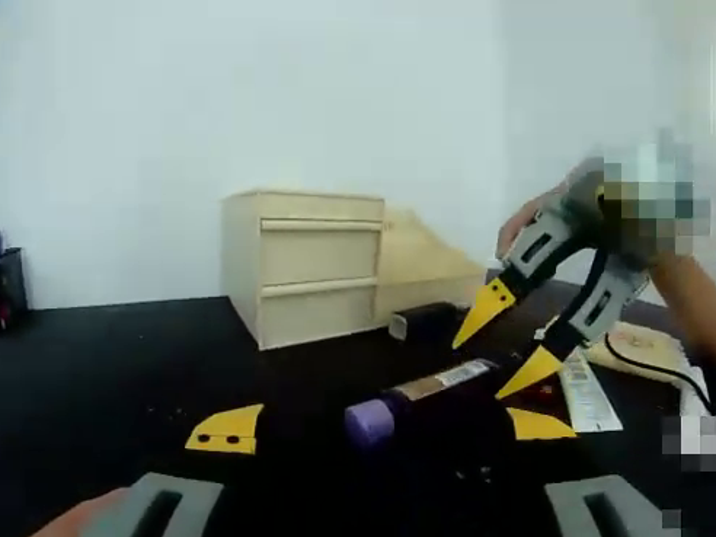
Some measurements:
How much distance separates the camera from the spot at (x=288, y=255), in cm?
about 27.5 cm
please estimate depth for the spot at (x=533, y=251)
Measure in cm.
about 18.1 cm
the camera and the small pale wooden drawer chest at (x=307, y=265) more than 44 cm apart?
no
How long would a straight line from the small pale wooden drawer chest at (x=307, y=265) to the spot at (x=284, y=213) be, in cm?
about 5.4 cm
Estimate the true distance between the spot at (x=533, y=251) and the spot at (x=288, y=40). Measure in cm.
about 50.7 cm
